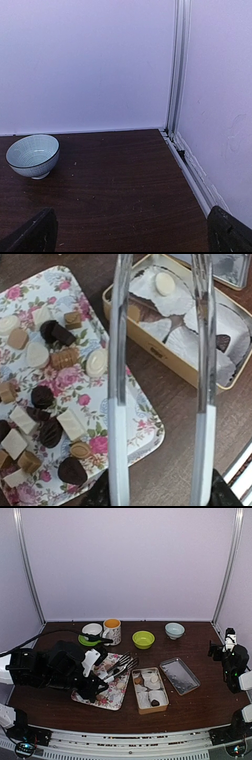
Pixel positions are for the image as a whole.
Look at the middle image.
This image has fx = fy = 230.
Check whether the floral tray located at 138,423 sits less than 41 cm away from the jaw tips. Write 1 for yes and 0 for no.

1

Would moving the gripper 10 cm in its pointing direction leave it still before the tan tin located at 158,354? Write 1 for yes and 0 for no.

1

